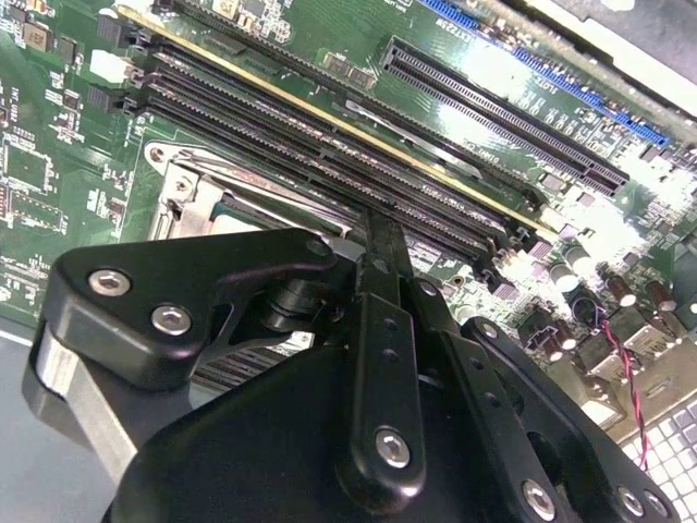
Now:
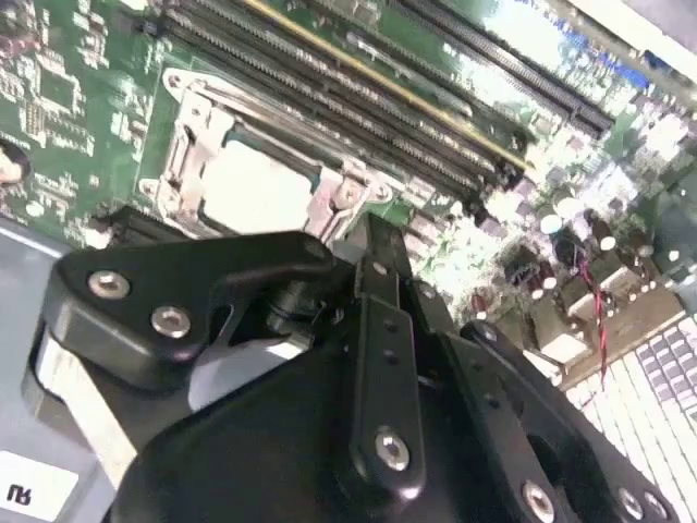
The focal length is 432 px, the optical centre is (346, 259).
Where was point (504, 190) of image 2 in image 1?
[516, 251]
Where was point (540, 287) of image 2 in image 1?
[558, 348]
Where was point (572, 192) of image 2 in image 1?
[585, 248]
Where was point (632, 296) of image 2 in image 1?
[657, 353]
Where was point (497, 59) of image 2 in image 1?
[501, 120]
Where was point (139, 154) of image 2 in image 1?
[119, 230]
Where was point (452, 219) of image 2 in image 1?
[460, 282]
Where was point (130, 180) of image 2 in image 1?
hidden
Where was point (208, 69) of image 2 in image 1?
[193, 141]
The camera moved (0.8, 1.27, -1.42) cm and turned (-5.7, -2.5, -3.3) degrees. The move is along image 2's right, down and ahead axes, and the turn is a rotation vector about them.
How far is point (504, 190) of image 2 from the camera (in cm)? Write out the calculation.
In image 1: (516, 251)
Lens distortion: small
Corrected for the turn = (516, 251) rotated by (5.7, 2.5, 3.3) degrees = (541, 218)
Shift in x = 541 - 504 = 37 px
Pixels from centre = 541 - 346 = 195 px
Depth = (focal length * move right - pixels from centre * move ahead) / shift = (432 * 0.8 - 195 * (-1.42)) / 37 = (345.6 - (-276.9)) / 37 = 622.5 / 37 = 16.8 cm
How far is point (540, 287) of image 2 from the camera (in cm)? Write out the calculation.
In image 1: (558, 348)
Lens distortion: small
Corrected for the turn = (558, 348) rotated by (5.7, 2.5, 3.3) degrees = (574, 318)
Shift in x = 574 - 540 = 34 px
Pixels from centre = 574 - 346 = 228 px
Depth = (focal length * move right - pixels from centre * move ahead) / shift = (432 * 0.8 - 228 * (-1.42)) / 34 = (345.6 - (-323.76)) / 34 = 669.36 / 34 = 19.7 cm
